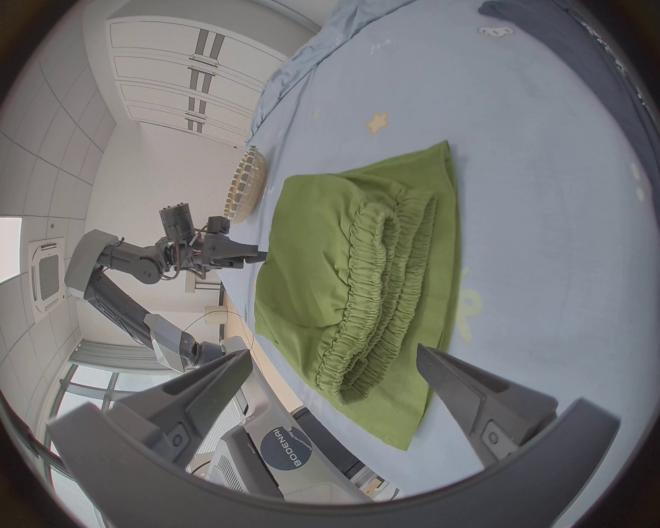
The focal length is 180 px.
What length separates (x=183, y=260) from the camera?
245mm

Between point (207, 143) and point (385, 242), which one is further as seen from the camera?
point (207, 143)

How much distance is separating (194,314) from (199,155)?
284.6 cm

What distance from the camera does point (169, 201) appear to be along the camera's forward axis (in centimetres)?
216.9

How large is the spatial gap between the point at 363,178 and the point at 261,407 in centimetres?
41.4

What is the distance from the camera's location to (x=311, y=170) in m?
0.298

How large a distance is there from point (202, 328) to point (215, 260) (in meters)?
4.029

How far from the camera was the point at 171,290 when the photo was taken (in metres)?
2.552

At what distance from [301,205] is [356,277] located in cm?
13.7

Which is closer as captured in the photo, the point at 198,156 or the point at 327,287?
the point at 327,287

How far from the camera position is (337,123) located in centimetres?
26.2

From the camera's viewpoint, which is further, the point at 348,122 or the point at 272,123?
the point at 272,123

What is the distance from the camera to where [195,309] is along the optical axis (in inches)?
115.85

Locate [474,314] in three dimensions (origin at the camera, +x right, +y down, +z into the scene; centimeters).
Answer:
(10.5, 3.6, 10.5)

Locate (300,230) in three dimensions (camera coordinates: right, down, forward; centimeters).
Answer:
(-3.7, -4.4, 22.6)

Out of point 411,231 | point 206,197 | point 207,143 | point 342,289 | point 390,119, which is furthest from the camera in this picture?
point 206,197

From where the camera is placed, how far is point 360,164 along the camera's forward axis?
0.210 m

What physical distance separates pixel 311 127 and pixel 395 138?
0.823 ft

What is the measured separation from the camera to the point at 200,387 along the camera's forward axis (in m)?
0.048

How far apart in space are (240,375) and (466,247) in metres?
0.169

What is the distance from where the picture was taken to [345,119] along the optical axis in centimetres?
24.7

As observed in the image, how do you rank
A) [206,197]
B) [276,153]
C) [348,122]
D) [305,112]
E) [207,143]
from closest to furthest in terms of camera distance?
[348,122] → [305,112] → [276,153] → [207,143] → [206,197]

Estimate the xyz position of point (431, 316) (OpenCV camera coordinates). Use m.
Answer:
(0.079, 0.039, 0.124)
